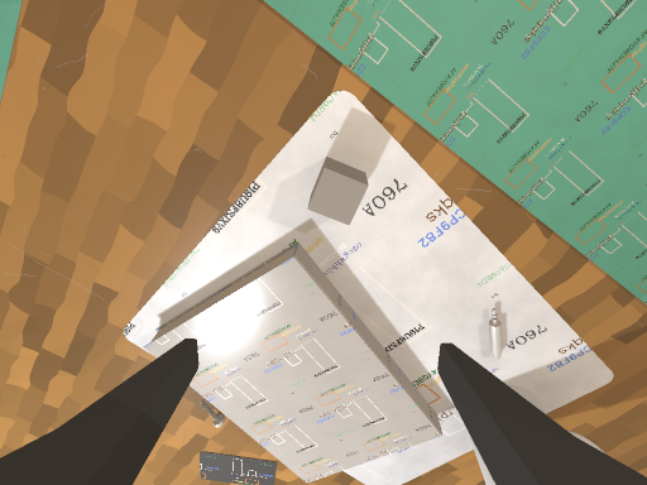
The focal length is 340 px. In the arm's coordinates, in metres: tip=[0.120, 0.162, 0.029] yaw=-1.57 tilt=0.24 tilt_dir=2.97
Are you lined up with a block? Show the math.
Block: at (338, 191)
Spot straight below the gripper: (330, 199)
Gap right in the picture ~ 0.005 m
Gap up in the picture ~ 0.005 m
Picture right, in the arm's axes = (cos(yaw), sin(yaw)) = (cos(-1.57), sin(-1.57)) = (0.001, -1.000)
Picture up, in the arm's axes = (-sin(yaw), cos(yaw)) = (1.000, 0.001)
Move = gap right * picture right + gap up * picture up = 0.005 * (0.001, -1.000) + 0.005 * (1.000, 0.001) = (0.005, -0.005) m
New position = tip + move = (0.120, 0.162) + (0.005, -0.005) = (0.125, 0.157) m
Distance to move = sqrt(0.005**2 + (-0.005)**2) = 0.007 m
Lined up (within 0.02 m)? 0.007 < 0.02, so yes
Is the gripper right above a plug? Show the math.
Plug: at (495, 335)
Spot straight below the gripper: (330, 199)
Gap right in the picture ~ 0.135 m
Gap up in the picture ~ -0.116 m
Picture right, in the arm's axes = (cos(yaw), sin(yaw)) = (cos(-1.57), sin(-1.57)) = (0.001, -1.000)
Picture up, in the arm's axes = (-sin(yaw), cos(yaw)) = (1.000, 0.001)
Move = gap right * picture right + gap up * picture up = 0.135 * (0.001, -1.000) + (-0.116) * (1.000, 0.001) = (-0.116, -0.135) m
New position = tip + move = (0.120, 0.162) + (-0.116, -0.135) = (0.004, 0.027) m
Distance to move = sqrt((-0.116)**2 + (-0.135)**2) = 0.178 m
Lined up (within 0.02 m)? 0.178 >= 0.02, so no
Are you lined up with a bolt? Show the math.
Bolt: at (212, 413)
Spot straight below the gripper: (330, 199)
Gap right in the picture ~ -0.108 m
Gap up in the picture ~ -0.233 m
Picture right, in the arm's axes = (cos(yaw), sin(yaw)) = (cos(-1.57), sin(-1.57)) = (0.001, -1.000)
Picture up, in the arm's axes = (-sin(yaw), cos(yaw)) = (1.000, 0.001)
Move = gap right * picture right + gap up * picture up = -0.108 * (0.001, -1.000) + (-0.233) * (1.000, 0.001) = (-0.233, 0.108) m
New position = tip + move = (0.120, 0.162) + (-0.233, 0.108) = (-0.113, 0.270) m
Distance to move = sqrt((-0.233)**2 + 0.108**2) = 0.257 m
Lined up (within 0.02 m)? 0.257 >= 0.02, so no
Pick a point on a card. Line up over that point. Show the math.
Card: at (236, 469)
Spot straight below the gripper: (330, 199)
Gap right in the picture ~ -0.095 m
Gap up in the picture ~ -0.337 m
Picture right, in the arm's axes = (cos(yaw), sin(yaw)) = (cos(-1.57), sin(-1.57)) = (0.001, -1.000)
Picture up, in the arm's axes = (-sin(yaw), cos(yaw)) = (1.000, 0.001)
Move = gap right * picture right + gap up * picture up = -0.095 * (0.001, -1.000) + (-0.337) * (1.000, 0.001) = (-0.337, 0.095) m
New position = tip + move = (0.120, 0.162) + (-0.337, 0.095) = (-0.217, 0.257) m
Distance to move = sqrt((-0.337)**2 + 0.095**2) = 0.350 m
Lined up before the move (within 0.02 m)? 0.350 >= 0.02, so no
